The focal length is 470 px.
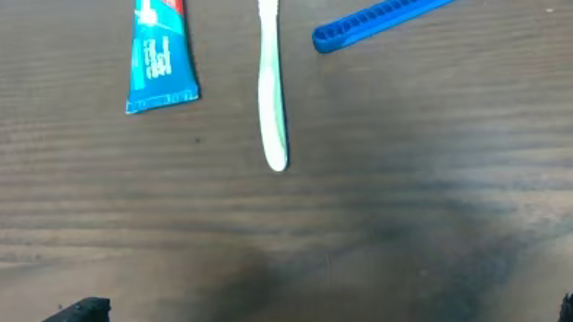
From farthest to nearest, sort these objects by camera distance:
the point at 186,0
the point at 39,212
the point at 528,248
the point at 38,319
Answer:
the point at 186,0 → the point at 39,212 → the point at 38,319 → the point at 528,248

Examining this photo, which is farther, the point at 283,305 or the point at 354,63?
the point at 354,63

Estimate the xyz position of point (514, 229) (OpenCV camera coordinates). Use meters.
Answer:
(0.086, 0.026, 0.172)

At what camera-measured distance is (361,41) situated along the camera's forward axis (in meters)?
0.23

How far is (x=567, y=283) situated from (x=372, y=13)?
0.472 ft

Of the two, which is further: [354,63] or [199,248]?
[354,63]

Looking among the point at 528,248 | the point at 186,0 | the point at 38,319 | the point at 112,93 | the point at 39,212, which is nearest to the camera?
the point at 528,248

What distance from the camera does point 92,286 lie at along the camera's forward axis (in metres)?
0.20

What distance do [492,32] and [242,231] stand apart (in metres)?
0.15

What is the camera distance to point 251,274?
0.18 m

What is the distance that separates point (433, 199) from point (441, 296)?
1.48 inches

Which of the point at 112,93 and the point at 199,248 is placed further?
the point at 112,93

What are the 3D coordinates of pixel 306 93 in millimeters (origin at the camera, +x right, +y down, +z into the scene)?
(10, -31, 217)

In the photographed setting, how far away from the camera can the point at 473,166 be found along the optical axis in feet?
0.61

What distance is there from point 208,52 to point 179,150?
0.06 m

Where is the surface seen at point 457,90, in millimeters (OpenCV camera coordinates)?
(76, -31, 203)

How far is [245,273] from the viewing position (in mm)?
185

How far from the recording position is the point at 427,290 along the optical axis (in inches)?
6.62

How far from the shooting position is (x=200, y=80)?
0.23m

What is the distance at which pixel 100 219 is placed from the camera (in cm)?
20.8

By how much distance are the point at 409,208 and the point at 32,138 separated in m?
0.18

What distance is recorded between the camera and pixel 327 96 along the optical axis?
0.703 feet

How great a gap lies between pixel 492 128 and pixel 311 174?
0.08 metres
